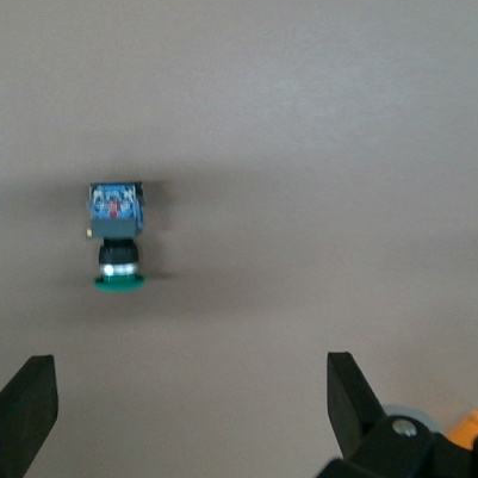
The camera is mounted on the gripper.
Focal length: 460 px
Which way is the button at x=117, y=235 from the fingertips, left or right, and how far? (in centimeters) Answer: Left by 6.2 centimeters
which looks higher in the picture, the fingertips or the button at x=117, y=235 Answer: The button at x=117, y=235
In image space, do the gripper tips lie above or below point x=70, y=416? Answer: Above
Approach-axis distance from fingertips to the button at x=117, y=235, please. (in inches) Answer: 6.6 inches
